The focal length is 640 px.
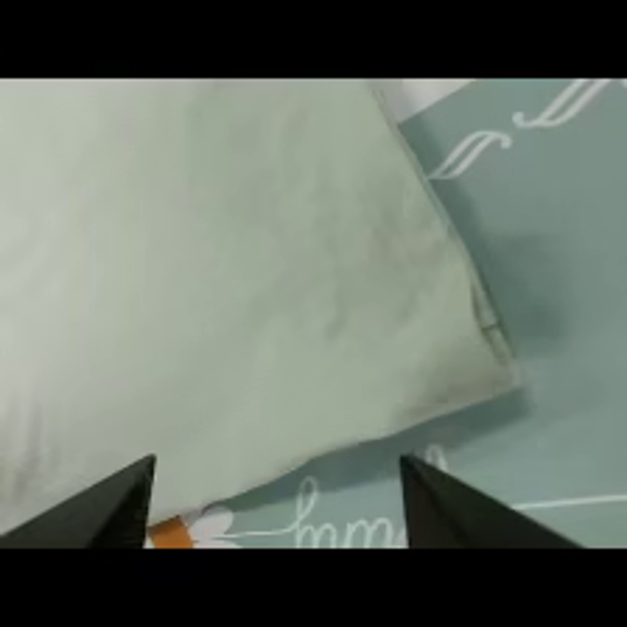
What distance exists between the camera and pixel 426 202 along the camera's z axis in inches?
8.59

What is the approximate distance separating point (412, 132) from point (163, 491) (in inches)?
8.84

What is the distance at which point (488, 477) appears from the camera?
0.23m

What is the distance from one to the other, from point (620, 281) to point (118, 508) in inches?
5.92

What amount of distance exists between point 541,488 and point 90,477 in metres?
0.26

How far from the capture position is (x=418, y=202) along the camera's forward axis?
220 millimetres

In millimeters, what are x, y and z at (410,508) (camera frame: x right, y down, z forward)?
(40, 47, 188)

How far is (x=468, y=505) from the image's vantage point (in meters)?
0.16

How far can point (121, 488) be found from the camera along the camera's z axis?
0.545ft

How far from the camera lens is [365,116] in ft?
0.74

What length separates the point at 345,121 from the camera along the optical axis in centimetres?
23.1

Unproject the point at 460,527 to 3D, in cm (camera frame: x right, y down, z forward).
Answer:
(4.4, 4.2, 15.2)

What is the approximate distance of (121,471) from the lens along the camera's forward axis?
0.18 meters

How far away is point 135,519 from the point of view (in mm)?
175

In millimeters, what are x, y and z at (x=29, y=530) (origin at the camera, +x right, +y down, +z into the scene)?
(-52, 39, 139)
